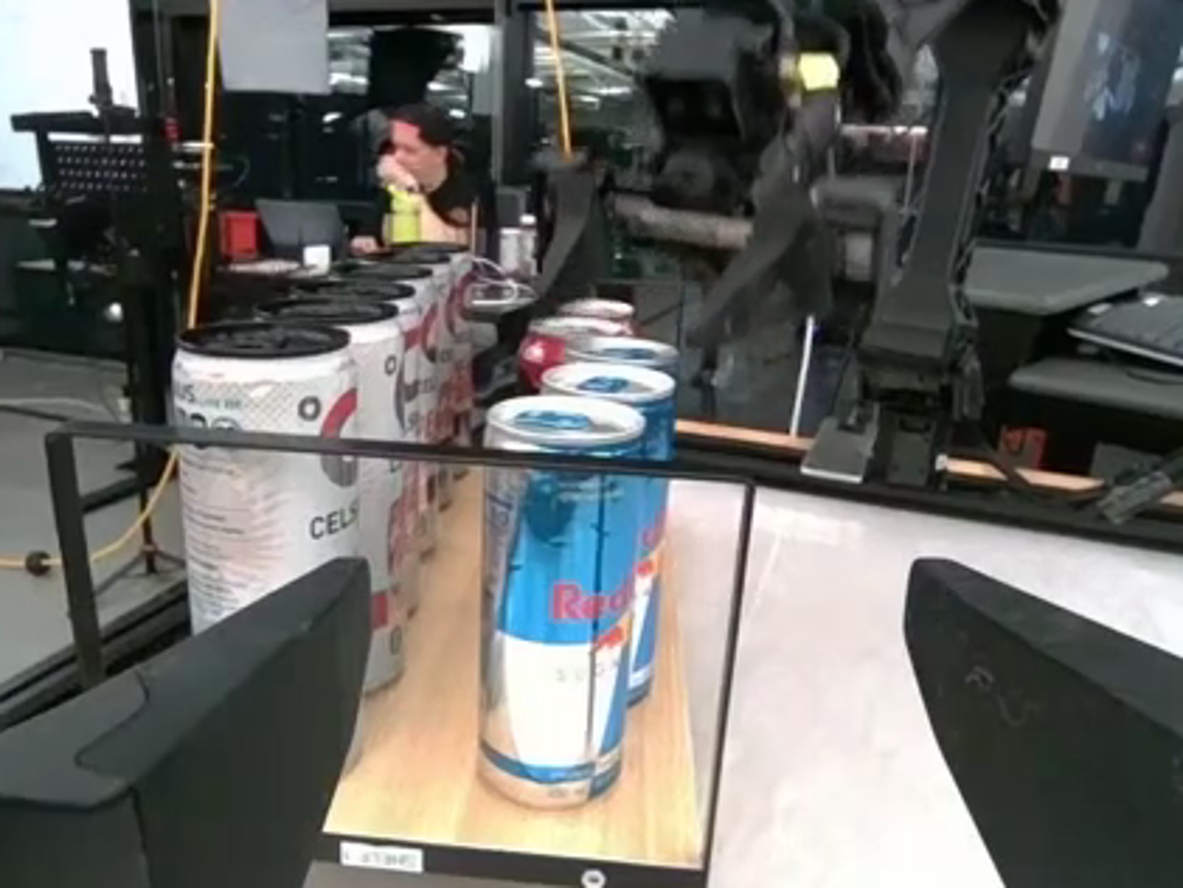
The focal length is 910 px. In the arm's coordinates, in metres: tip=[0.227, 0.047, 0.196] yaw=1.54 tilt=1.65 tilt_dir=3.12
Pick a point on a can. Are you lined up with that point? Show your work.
Can: at (563, 512)
Spot straight below the gripper: below the picture
Gap right in the picture ≈ -0.004 m
Gap up in the picture ≈ 0.163 m
Picture right, in the arm's axes = (cos(yaw), sin(yaw)) = (cos(1.54), sin(1.54)) = (0.031, 1.000)
Picture up, in the arm's axes = (-sin(yaw), cos(yaw)) = (-1.000, 0.031)
Move = gap right * picture right + gap up * picture up = -0.004 * (0.031, 1.000) + 0.163 * (-1.000, 0.031) = (-0.163, 0.001) m
Goal = tip + move = (0.227, 0.047) + (-0.163, 0.001) = (0.064, 0.048) m
Length of the move = sqrt((-0.163)^2 + 0.001^2) = 0.163 m
Lined up (within 0.02 m)? 0.163 >= 0.02, so no
